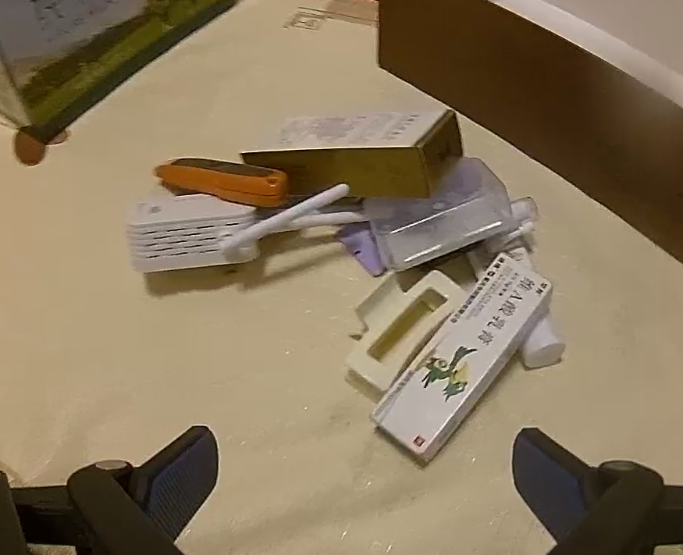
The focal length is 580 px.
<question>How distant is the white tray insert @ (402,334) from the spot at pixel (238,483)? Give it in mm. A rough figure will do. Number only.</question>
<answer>132</answer>
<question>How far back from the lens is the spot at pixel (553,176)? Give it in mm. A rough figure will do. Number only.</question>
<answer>447</answer>
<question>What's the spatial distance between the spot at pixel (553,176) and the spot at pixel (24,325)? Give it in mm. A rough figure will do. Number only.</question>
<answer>428</answer>
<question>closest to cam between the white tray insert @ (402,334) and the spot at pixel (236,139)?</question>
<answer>white tray insert @ (402,334)</answer>
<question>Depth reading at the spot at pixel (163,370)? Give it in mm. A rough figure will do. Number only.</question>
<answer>364</answer>
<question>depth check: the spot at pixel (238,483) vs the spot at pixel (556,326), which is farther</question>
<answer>spot at pixel (556,326)</answer>
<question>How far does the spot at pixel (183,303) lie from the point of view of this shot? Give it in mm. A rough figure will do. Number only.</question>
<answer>391</answer>
